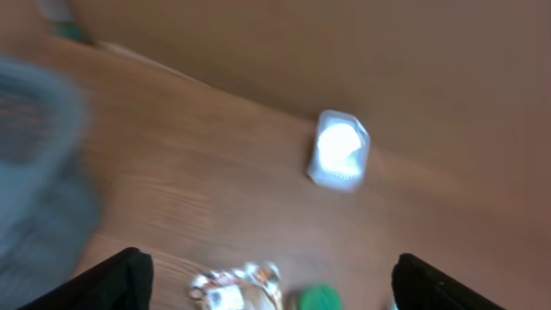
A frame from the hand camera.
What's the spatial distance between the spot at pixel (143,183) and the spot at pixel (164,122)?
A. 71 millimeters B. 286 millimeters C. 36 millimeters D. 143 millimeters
D
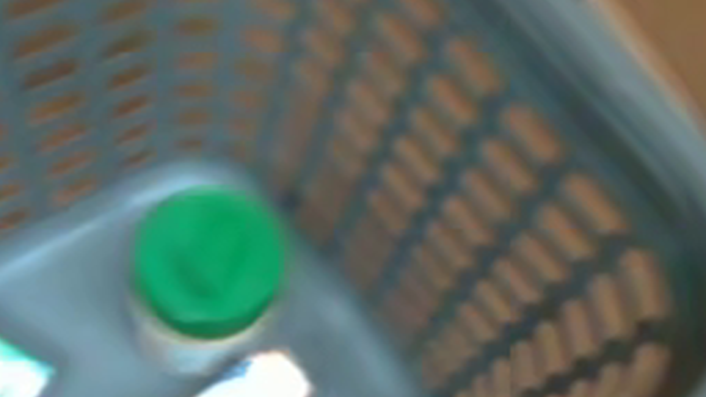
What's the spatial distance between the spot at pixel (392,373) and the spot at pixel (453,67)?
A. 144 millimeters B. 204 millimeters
B
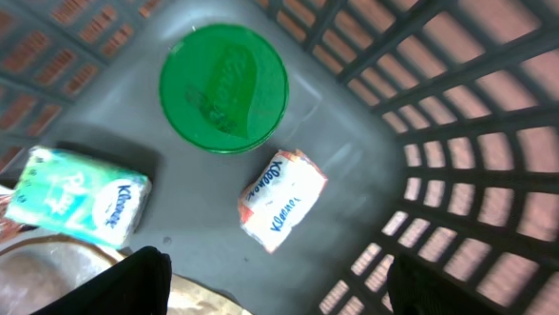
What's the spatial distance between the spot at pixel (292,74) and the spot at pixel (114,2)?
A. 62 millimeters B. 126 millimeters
B
